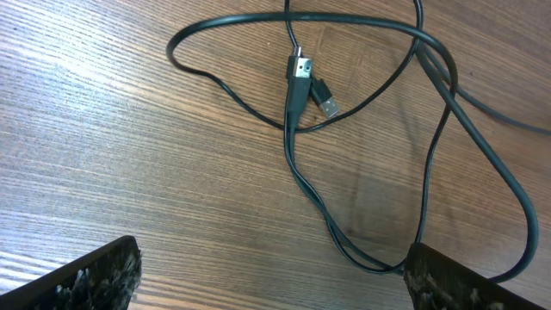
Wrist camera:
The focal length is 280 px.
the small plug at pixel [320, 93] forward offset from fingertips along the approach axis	0.140m
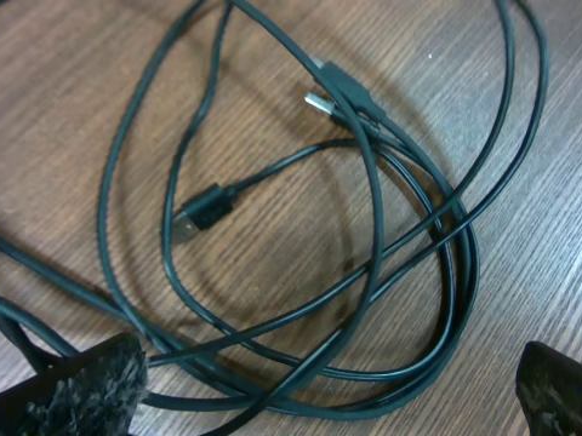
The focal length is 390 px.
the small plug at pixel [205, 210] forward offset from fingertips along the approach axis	0.066m
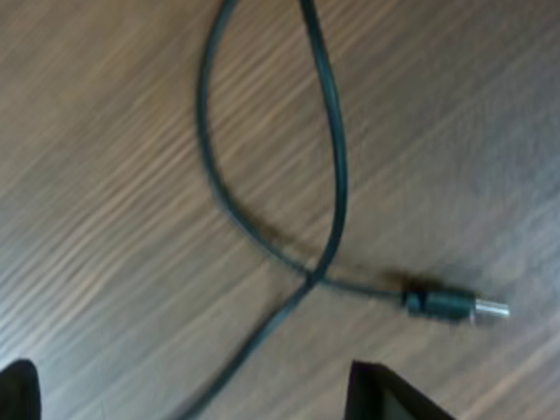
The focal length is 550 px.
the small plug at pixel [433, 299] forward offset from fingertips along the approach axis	0.081m
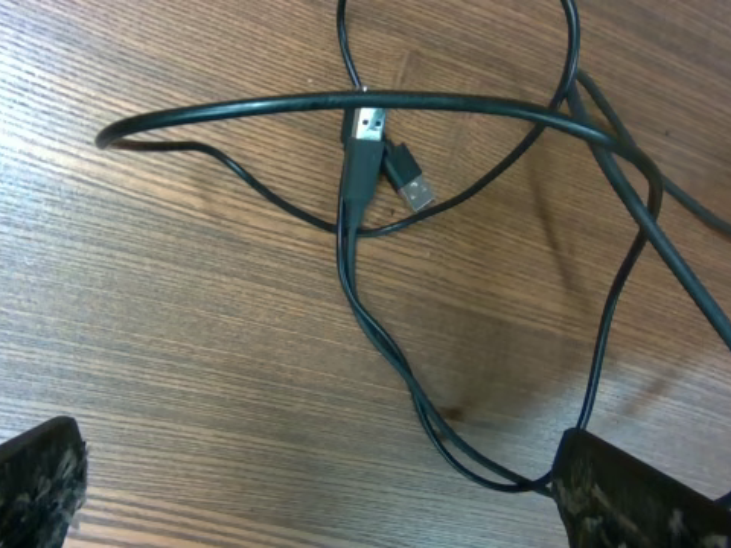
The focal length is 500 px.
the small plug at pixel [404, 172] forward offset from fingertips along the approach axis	0.140m
